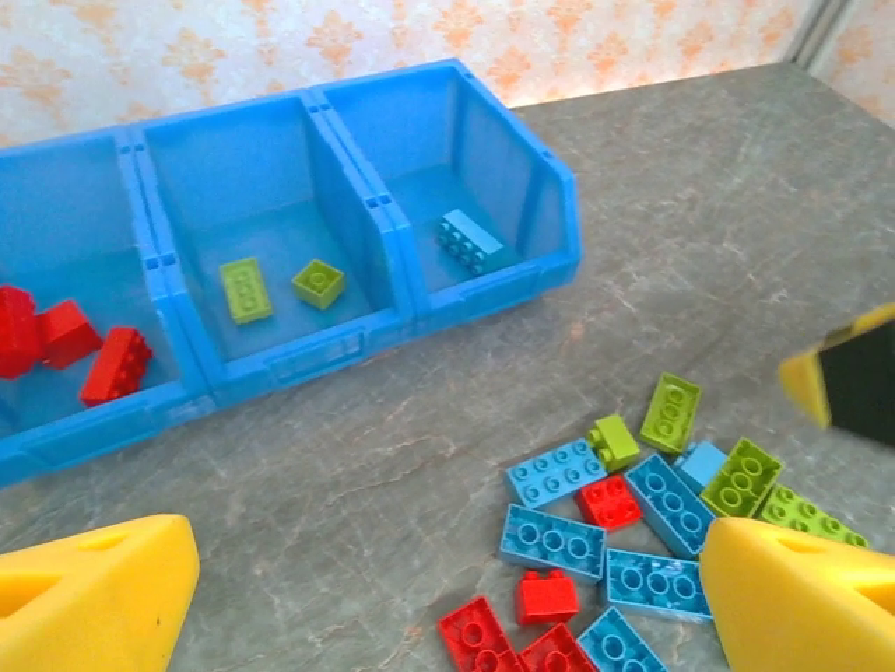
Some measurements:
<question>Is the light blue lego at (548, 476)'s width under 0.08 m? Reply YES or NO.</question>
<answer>YES</answer>
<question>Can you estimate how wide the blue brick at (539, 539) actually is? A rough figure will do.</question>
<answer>Around 0.03 m</answer>
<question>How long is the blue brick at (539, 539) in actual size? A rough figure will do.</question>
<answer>Around 0.06 m</answer>
